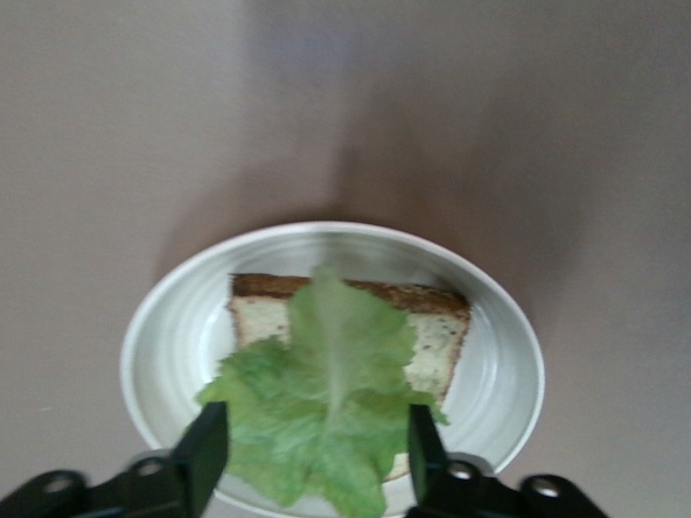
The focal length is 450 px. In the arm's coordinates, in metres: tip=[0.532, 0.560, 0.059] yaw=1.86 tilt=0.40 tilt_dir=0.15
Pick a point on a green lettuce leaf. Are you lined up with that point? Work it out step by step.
Green lettuce leaf: at (318, 404)
Going straight down, the gripper lands at: (320, 425)
Error right in the image ≈ 0.000 m
Error up in the image ≈ 0.016 m
Image right, in the arm's axes = (cos(yaw), sin(yaw)) = (cos(1.86), sin(1.86)) = (-0.285, 0.958)
Image up, in the arm's axes = (-sin(yaw), cos(yaw)) = (-0.958, -0.285)
Move = error right * image right + error up * image up = 0.000 * (-0.285, 0.958) + 0.016 * (-0.958, -0.285) = (-0.015, -0.005) m
New position = tip + move = (0.532, 0.560) + (-0.015, -0.005) = (0.517, 0.555) m
Length of the move = sqrt((-0.015)^2 + (-0.005)^2) = 0.016 m
Lined up (within 0.02 m)? 0.016 < 0.02, so yes
